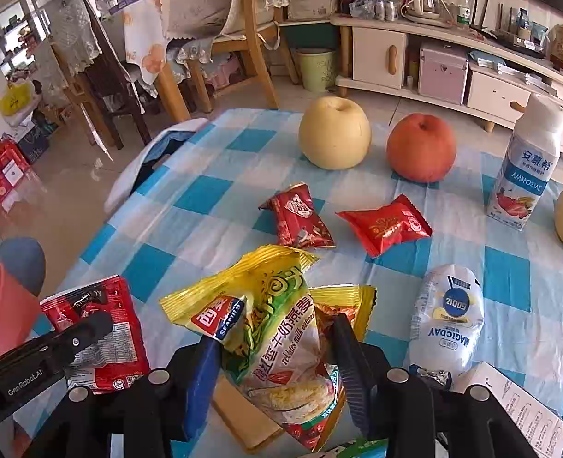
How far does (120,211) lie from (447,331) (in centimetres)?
37.0

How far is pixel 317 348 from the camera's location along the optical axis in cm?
10.3

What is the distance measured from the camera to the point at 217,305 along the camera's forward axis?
0.10 metres

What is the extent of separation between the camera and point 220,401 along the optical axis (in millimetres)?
168

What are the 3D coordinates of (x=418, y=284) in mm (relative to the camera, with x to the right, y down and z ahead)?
(112, 43, 209)

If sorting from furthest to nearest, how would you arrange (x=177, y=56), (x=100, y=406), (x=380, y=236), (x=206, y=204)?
(x=177, y=56) → (x=206, y=204) → (x=380, y=236) → (x=100, y=406)

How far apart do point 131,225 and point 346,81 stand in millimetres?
1292

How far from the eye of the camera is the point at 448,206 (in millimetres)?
255

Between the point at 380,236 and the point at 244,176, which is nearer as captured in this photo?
the point at 380,236

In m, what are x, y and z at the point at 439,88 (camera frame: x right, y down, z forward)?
(0.683, -0.627, 0.996)

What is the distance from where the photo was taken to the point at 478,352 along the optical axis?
0.532 feet

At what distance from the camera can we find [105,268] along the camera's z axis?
0.903 feet

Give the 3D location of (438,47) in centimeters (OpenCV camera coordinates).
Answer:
(67.1, -80.5, 90.8)

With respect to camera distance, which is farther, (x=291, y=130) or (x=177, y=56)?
(x=177, y=56)

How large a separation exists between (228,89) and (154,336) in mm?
1715

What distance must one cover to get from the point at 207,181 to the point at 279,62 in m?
1.56

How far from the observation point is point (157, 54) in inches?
41.25

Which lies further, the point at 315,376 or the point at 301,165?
the point at 301,165

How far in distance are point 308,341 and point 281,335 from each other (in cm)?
1.1

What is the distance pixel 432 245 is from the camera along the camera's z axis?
0.23m

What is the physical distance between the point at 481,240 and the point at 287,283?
0.721 feet

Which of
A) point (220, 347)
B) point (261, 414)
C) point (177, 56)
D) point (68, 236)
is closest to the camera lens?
point (220, 347)

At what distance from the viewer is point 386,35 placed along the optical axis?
96.6 cm
